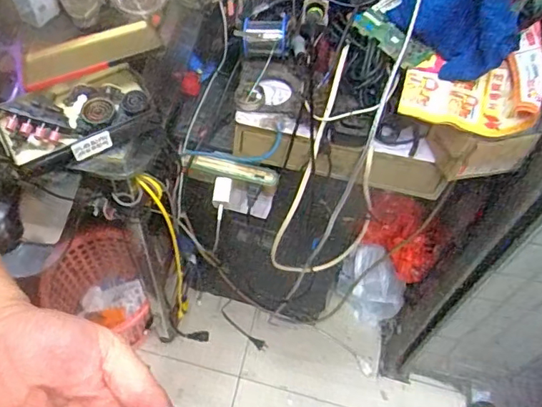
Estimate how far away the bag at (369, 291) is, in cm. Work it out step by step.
Opposite edges: (348, 257), (397, 314)
Physical size ≈ 19.1 cm
Size in the image = √((397 − 348)² + (314 − 257)²) = 75 px
Focal length ≈ 510 px
Distance from the camera = focal length × physical size ÷ size in the image = 510 × 19.1 ÷ 75 = 129.9 cm
